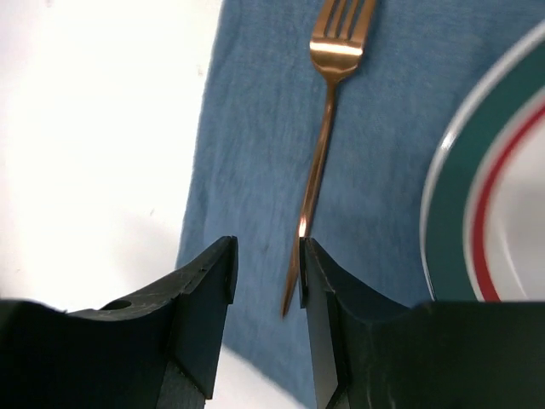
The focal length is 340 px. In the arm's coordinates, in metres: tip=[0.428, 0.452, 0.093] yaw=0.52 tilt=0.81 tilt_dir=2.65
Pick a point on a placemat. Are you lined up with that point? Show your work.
Placemat: pixel (255, 127)
Spot straight below the gripper: (320, 216)
Gap right in the image ~ -0.043 m
Gap up in the image ~ 0.052 m
Image right, in the arm's axes = (cos(yaw), sin(yaw)) = (cos(0.52), sin(0.52)) = (0.868, 0.497)
Image up, in the arm's axes = (-sin(yaw), cos(yaw)) = (-0.497, 0.868)
Move = gap right * image right + gap up * image up = -0.043 * (0.868, 0.497) + 0.052 * (-0.497, 0.868) = (-0.063, 0.024) m
Goal = tip + move = (0.428, 0.452) + (-0.063, 0.024) = (0.365, 0.476) m
Length of the move = sqrt((-0.063)**2 + 0.024**2) = 0.067 m
Lined up (within 0.02 m)? 0.067 >= 0.02, so no
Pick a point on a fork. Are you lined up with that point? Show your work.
Fork: pixel (322, 145)
Spot straight below the gripper: (320, 216)
Gap right in the image ~ 0.001 m
Gap up in the image ~ 0.042 m
Image right, in the arm's axes = (cos(yaw), sin(yaw)) = (cos(0.52), sin(0.52)) = (0.868, 0.497)
Image up, in the arm's axes = (-sin(yaw), cos(yaw)) = (-0.497, 0.868)
Move = gap right * image right + gap up * image up = 0.001 * (0.868, 0.497) + 0.042 * (-0.497, 0.868) = (-0.020, 0.037) m
Goal = tip + move = (0.428, 0.452) + (-0.020, 0.037) = (0.408, 0.489) m
Length of the move = sqrt((-0.020)**2 + 0.037**2) = 0.042 m
Lined up (within 0.02 m)? 0.042 >= 0.02, so no
